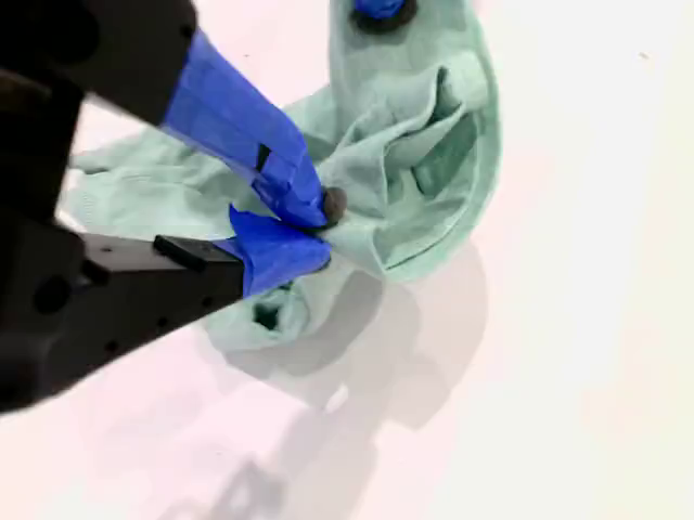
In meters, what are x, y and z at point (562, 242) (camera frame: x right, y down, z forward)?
(0.081, -0.004, 0.198)

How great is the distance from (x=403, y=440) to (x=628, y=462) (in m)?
0.081

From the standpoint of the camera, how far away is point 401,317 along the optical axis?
0.696 ft

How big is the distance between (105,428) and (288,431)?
0.107 m

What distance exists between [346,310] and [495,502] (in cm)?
10.3

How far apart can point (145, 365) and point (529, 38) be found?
10.74 inches

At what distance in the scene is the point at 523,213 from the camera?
0.208 m

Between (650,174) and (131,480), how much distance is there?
0.282m

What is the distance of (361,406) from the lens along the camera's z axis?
205 millimetres

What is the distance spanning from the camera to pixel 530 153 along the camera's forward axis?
216mm

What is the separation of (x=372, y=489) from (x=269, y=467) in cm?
4.9

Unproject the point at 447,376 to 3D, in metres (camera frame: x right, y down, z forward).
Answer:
(0.032, 0.058, 0.197)

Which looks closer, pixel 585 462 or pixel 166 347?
pixel 585 462

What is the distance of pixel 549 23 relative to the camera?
9.33 inches

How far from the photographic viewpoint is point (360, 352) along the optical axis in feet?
0.701

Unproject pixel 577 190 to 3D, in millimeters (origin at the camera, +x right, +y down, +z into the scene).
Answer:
(89, -29, 203)

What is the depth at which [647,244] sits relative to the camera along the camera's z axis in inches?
7.37

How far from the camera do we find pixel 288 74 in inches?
11.75

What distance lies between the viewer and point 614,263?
189 millimetres
